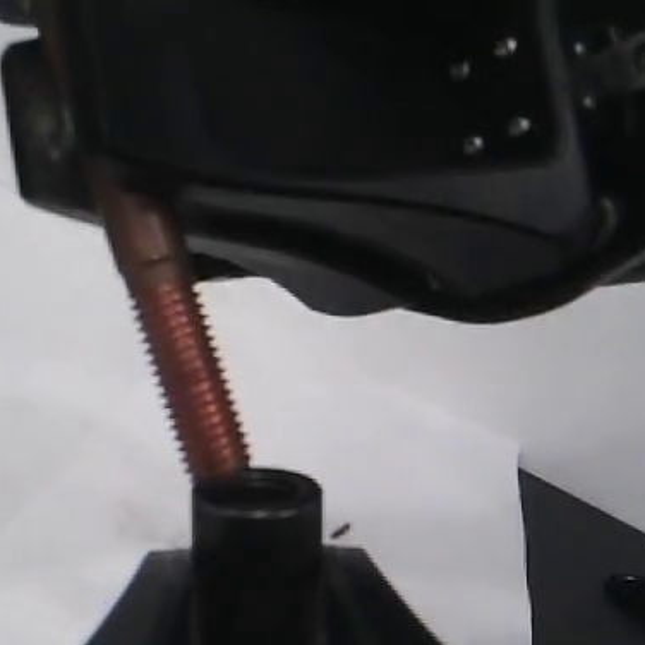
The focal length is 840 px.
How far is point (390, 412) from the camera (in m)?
0.65
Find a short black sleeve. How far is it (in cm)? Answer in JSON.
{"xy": [259, 620], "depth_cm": 10.4}
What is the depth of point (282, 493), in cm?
10.9
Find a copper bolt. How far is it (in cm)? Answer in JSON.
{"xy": [184, 352], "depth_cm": 11.4}
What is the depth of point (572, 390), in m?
0.63
